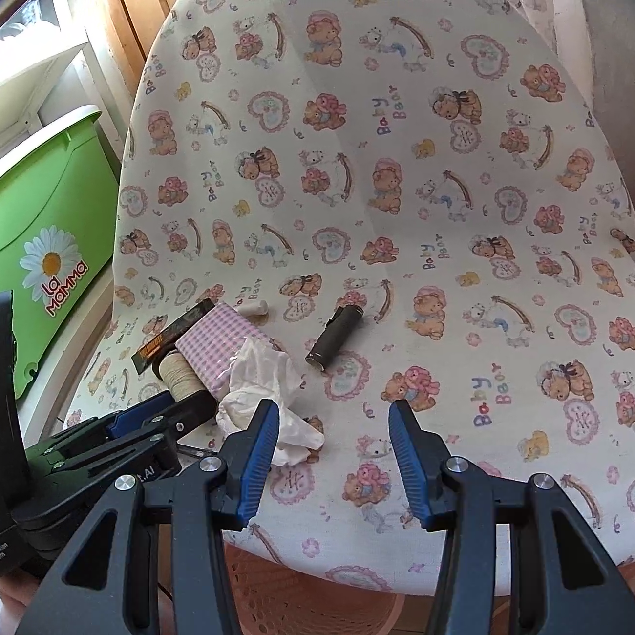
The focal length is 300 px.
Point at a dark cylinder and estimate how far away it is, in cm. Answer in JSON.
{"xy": [335, 340], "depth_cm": 19.1}
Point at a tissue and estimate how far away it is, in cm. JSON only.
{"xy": [262, 386], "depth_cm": 16.0}
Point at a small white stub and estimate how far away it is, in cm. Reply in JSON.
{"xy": [257, 309], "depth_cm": 23.6}
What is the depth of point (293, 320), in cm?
22.6
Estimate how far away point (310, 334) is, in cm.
21.2
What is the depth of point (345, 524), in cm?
12.6
